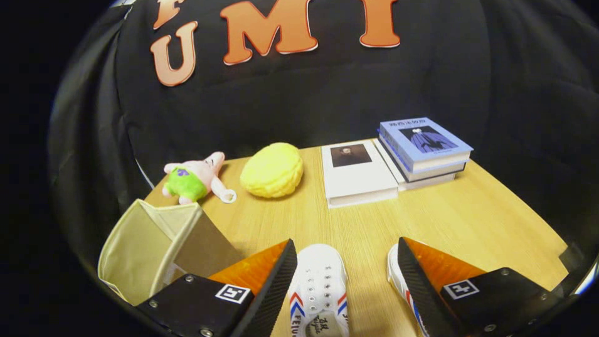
how far apart the spot at (304, 48) and the spot at (315, 175)
In inches, please. Format: JSON
Answer:
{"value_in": 19.7}
How far does the camera sit from the spot at (315, 175) (inches)? Format: JSON
Answer:
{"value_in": 22.3}
Can you tell how far the spot at (266, 160) is from the camera (inches)? Format: JSON
Answer:
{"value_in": 19.0}
How far off is the spot at (304, 48) from whoever took this picture (inches)? Format: JSON
Answer:
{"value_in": 23.9}
Let me know the depth of the spot at (394, 300). In inches, please. Format: JSON
Answer:
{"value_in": 8.4}
What's the depth to the spot at (357, 236) (inches)? Format: JSON
Answer:
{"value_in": 13.7}
For the spot at (232, 58) and the spot at (307, 228), which is farther from the camera? Format: JSON
Answer:
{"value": "spot at (232, 58)"}
